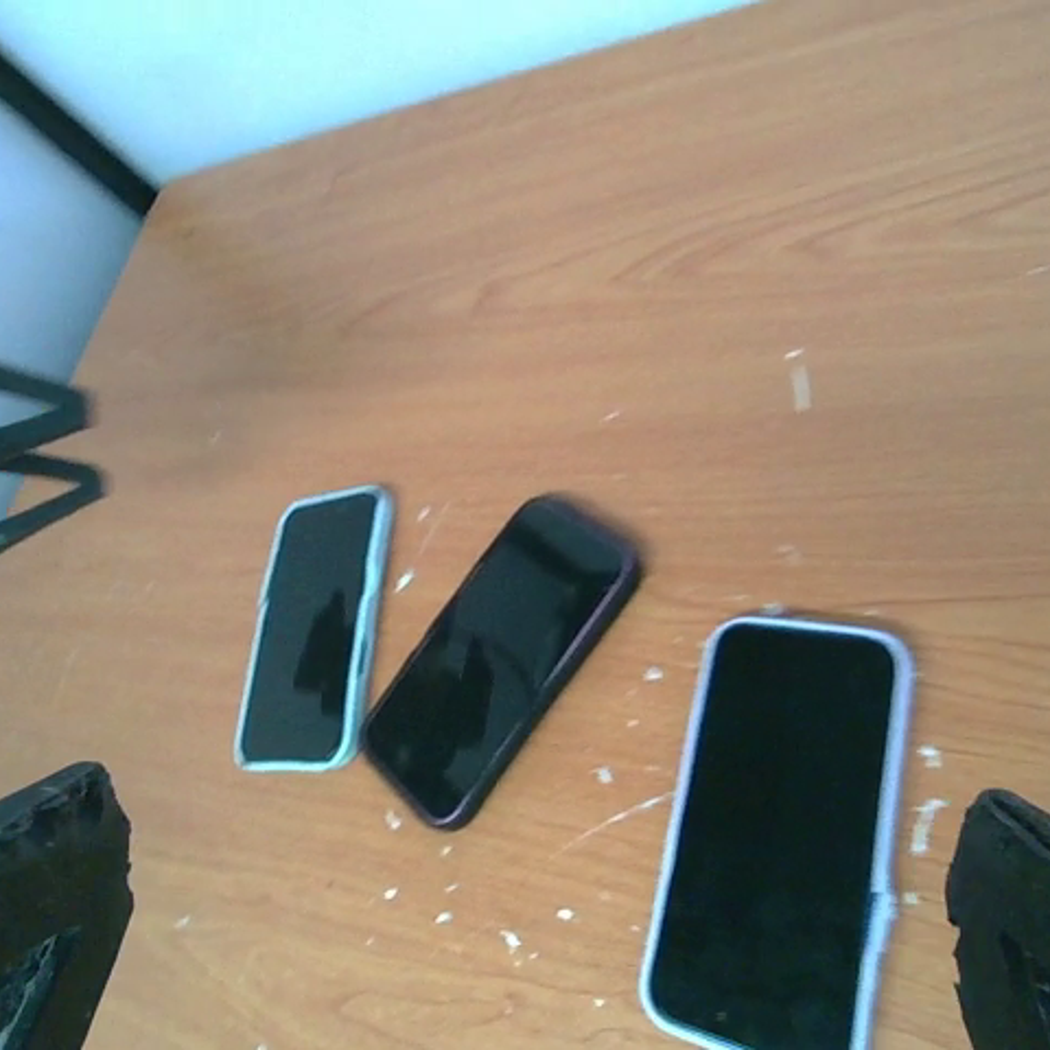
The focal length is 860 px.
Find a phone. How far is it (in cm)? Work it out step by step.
Location: (777, 906)
Edges: (671, 814), (888, 857)
Size in the image = √((888 − 671)² + (857 − 814)²) = 221 px
True size ≈ 7.6 cm
Depth = focal length × true size ÷ size in the image = 860 × 7.6 ÷ 221 = 29.6 cm
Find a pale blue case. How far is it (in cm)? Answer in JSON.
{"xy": [884, 897], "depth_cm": 27.9}
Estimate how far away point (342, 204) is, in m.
0.635
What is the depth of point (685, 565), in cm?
37.7
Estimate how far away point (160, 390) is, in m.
0.645
